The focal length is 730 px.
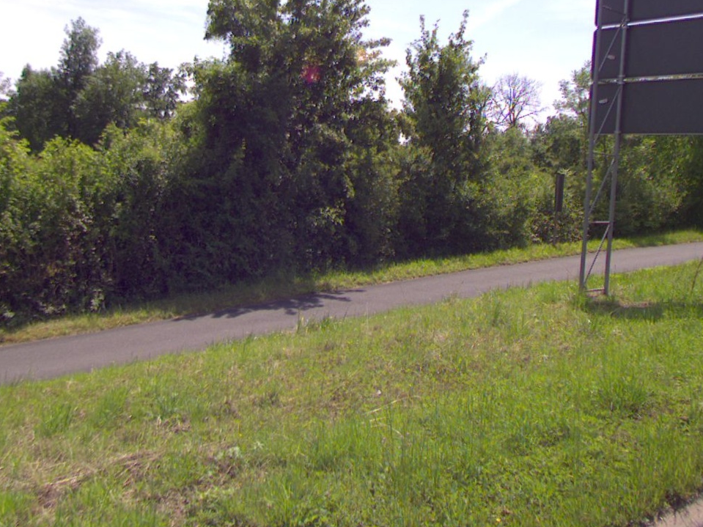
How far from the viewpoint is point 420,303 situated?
1046cm

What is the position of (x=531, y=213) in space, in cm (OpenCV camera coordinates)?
(463, -127, 1943)

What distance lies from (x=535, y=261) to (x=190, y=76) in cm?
853

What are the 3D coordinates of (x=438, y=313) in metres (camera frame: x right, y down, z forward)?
(1.10, 0.61, 9.70)

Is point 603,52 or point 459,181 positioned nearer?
point 603,52

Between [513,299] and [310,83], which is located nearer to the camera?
[513,299]

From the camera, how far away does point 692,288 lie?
10.9 metres

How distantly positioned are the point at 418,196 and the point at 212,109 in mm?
5624

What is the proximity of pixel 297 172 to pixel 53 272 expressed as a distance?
542cm

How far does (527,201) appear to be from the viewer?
1920 centimetres

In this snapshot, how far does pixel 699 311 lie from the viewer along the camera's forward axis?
8.24 metres

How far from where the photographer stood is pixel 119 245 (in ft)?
45.1

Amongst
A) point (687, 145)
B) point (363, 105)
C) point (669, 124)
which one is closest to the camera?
point (669, 124)

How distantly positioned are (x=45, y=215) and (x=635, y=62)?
375 inches

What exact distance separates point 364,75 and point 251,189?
4344 millimetres

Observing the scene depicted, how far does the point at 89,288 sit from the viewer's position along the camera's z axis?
38.8 feet

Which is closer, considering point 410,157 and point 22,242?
point 22,242

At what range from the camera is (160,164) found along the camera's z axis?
13042 millimetres

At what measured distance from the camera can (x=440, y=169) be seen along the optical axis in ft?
58.8

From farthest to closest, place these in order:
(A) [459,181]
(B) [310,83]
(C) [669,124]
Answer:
(A) [459,181] > (B) [310,83] > (C) [669,124]

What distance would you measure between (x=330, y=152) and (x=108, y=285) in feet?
24.7

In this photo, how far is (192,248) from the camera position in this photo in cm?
1281

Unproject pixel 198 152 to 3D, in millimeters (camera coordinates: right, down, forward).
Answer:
(-2997, -2082, 13896)
